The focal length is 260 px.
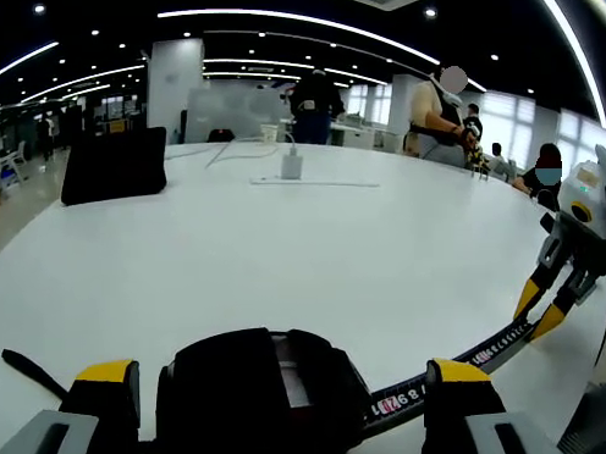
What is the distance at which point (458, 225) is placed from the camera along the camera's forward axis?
0.452 meters

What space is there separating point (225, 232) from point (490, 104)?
6.634 m

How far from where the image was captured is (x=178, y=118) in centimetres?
407.1

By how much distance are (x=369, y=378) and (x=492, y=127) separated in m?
6.463

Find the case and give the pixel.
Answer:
(262, 416)

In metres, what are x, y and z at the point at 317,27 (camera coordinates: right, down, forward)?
(0.318, -3.809, 3.838)

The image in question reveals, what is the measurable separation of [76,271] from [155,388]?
18.4 cm

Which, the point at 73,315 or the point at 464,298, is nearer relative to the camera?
the point at 73,315

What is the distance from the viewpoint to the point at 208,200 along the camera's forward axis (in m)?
0.405

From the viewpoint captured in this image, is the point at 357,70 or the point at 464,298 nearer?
the point at 464,298

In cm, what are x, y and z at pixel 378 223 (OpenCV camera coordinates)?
(11.8, -0.6, 39.4)

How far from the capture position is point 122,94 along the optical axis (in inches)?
156.10

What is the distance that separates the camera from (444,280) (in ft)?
0.898

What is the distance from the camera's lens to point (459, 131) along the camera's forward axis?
1.222m

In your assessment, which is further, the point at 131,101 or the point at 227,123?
the point at 131,101

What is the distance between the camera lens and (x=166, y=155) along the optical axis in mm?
733

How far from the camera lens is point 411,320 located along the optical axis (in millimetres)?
210

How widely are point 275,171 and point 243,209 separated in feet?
0.813
